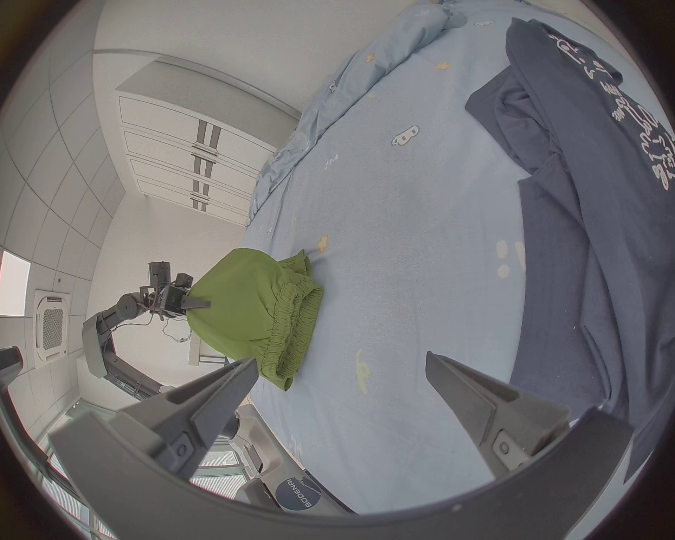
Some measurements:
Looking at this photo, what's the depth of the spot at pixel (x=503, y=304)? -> 11.4 cm
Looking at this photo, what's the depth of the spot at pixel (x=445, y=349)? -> 14.3 cm
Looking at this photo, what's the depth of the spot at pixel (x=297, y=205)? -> 52.7 cm
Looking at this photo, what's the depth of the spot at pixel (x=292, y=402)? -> 30.0 cm
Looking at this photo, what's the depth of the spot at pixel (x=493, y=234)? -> 13.1 cm
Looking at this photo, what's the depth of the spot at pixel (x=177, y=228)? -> 211.8 cm
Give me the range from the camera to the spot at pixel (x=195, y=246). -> 233.2 cm
